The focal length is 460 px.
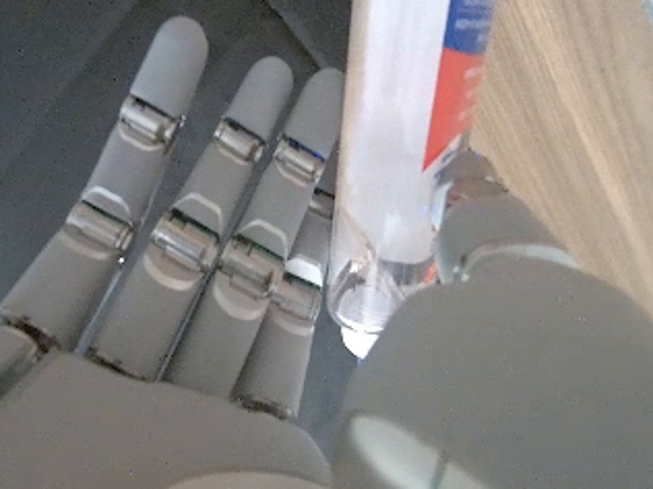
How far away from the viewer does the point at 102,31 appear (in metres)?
0.44

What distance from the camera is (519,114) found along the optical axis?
1.457ft

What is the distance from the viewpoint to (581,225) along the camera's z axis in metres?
0.49

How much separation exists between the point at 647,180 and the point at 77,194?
501mm

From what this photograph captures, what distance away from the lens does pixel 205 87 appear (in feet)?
1.56

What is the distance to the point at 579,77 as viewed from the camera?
0.36 meters

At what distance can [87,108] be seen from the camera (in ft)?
1.47

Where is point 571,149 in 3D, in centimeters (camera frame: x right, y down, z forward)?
(19.2, -6.9, 42.3)

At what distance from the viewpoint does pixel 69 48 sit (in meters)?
0.43

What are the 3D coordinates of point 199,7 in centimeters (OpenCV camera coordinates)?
(-13.0, -21.9, 45.8)

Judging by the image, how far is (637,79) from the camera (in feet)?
1.06

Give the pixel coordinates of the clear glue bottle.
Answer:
(401, 114)

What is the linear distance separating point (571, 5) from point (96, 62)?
40.0 cm
